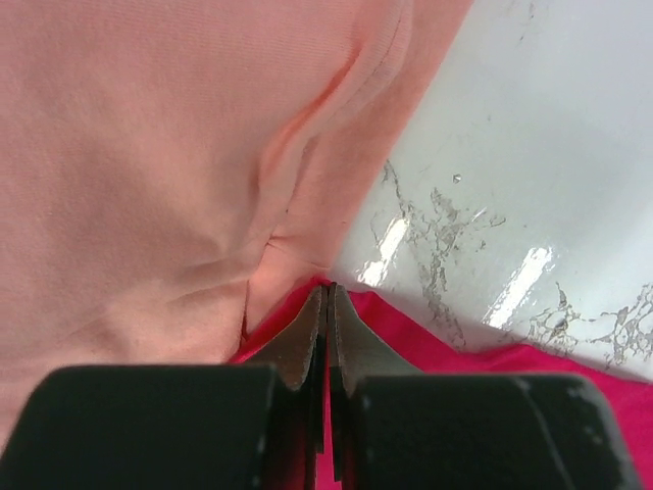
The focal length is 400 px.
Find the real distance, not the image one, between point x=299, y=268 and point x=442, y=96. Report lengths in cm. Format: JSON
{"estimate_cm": 8.3}
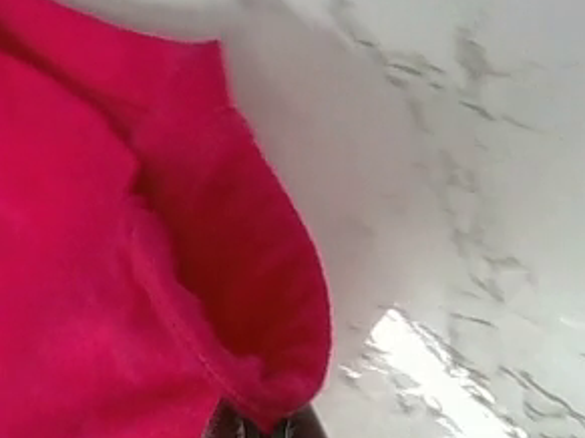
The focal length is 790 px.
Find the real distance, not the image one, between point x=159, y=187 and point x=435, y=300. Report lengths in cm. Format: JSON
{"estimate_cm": 7.3}
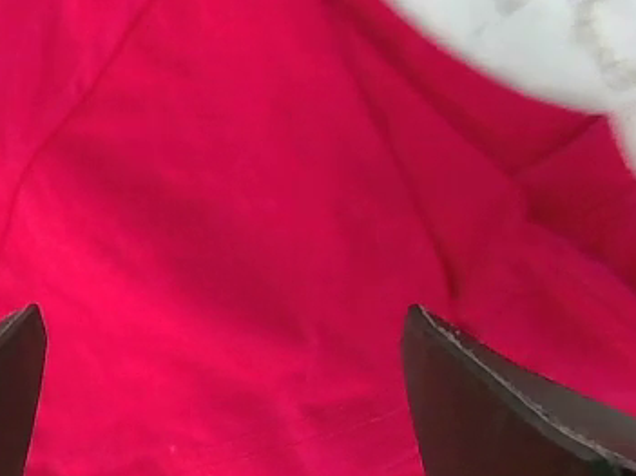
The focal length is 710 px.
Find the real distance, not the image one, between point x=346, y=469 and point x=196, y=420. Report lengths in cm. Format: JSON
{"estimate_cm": 5.7}
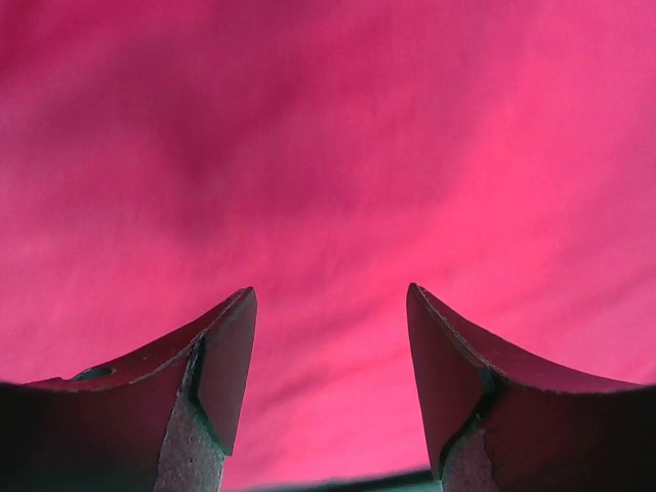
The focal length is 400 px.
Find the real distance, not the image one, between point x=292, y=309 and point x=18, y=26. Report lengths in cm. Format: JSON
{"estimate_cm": 14.5}
